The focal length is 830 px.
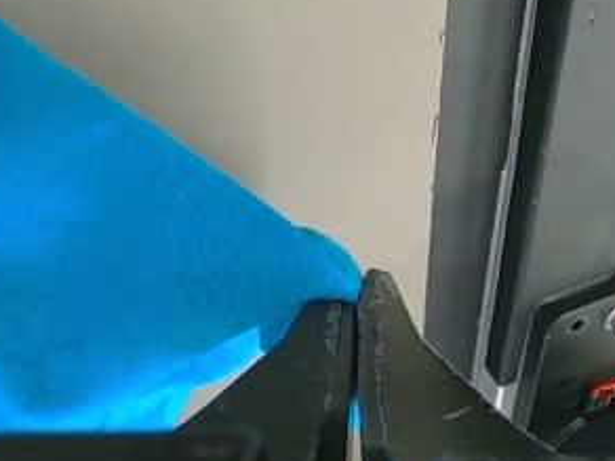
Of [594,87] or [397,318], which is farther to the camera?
[594,87]

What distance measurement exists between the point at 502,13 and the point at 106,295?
0.13 meters

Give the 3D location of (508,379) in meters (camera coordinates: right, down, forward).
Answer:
(0.085, 0.063, 0.347)

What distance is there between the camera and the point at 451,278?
0.29m

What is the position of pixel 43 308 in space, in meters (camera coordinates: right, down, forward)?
(-0.064, 0.019, 0.204)

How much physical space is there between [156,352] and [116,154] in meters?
0.05

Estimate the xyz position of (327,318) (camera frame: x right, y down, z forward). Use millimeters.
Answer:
(3, 12, 117)

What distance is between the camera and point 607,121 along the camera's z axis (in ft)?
0.86

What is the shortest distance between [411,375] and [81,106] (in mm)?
123

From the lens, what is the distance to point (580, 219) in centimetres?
29.3

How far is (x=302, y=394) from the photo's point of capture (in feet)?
0.30

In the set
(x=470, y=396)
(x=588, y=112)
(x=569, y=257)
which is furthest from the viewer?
(x=569, y=257)

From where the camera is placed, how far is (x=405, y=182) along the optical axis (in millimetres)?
250

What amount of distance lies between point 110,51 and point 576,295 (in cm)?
21.5

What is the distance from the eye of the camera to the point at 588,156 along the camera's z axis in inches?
10.71

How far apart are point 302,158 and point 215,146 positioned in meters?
0.03

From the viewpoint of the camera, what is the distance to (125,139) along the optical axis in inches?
7.64

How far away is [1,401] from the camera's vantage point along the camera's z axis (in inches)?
8.18

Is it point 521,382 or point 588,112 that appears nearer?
point 588,112

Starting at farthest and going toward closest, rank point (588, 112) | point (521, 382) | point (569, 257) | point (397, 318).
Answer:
point (521, 382) → point (569, 257) → point (588, 112) → point (397, 318)

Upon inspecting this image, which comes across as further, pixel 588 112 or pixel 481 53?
pixel 588 112

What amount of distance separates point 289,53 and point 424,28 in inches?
1.46

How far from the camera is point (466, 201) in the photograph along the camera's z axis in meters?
0.27
